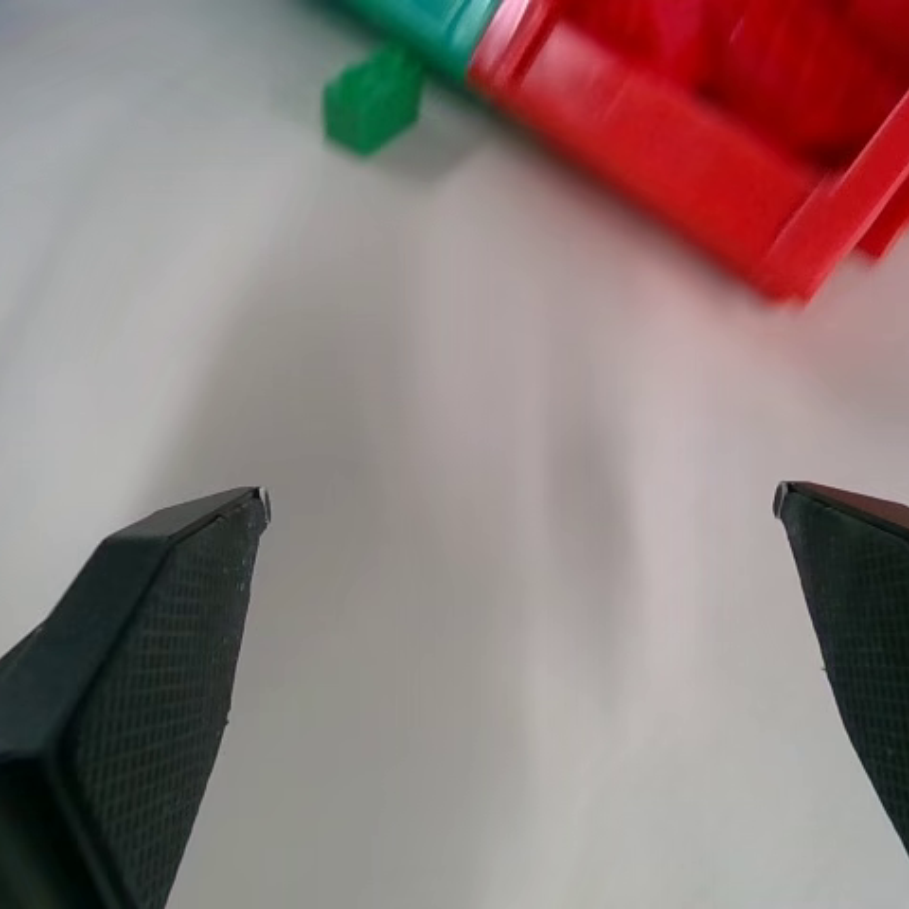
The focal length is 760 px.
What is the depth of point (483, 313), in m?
0.207
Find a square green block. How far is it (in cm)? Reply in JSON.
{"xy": [374, 103], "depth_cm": 23.0}
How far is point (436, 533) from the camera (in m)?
0.164
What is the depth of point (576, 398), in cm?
19.3
